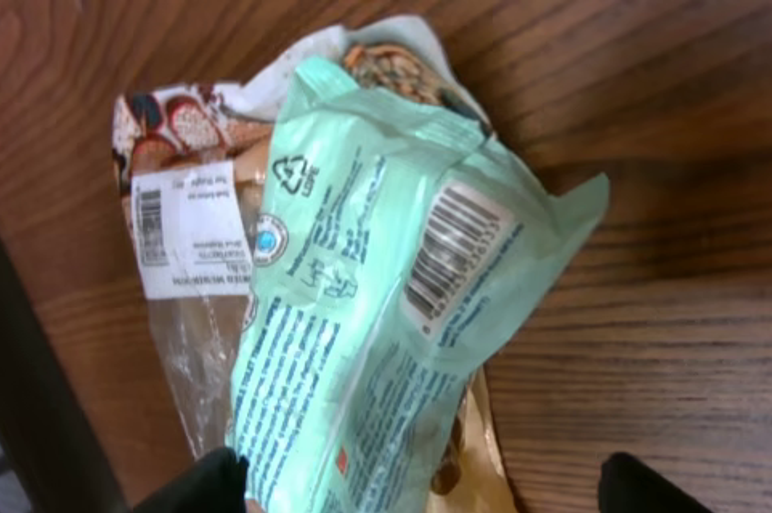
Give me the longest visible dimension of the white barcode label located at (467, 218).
0.028 m
